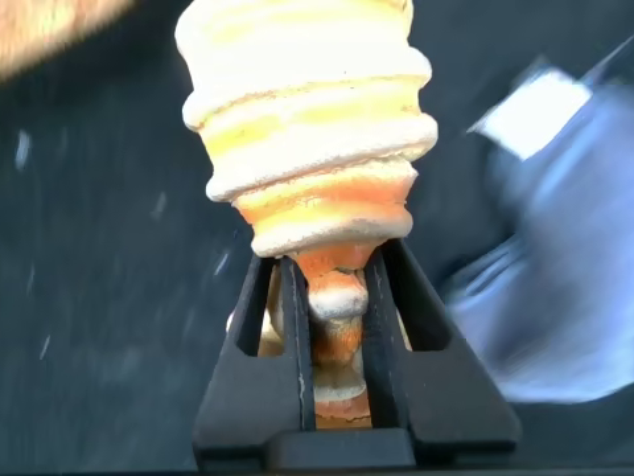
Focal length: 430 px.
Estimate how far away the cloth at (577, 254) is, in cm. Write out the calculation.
Real span: about 12.5 cm
Opposite edges: (569, 119), (586, 400)
Span in the image = sqrt((586 - 569)^2 + (400 - 119)^2) = 282 px
Depth = focal length * real span / span in the image = 430 * 12.5 / 282 = 19.1 cm
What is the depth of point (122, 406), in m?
0.181
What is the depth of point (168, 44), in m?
0.177
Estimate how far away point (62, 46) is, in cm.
16.9
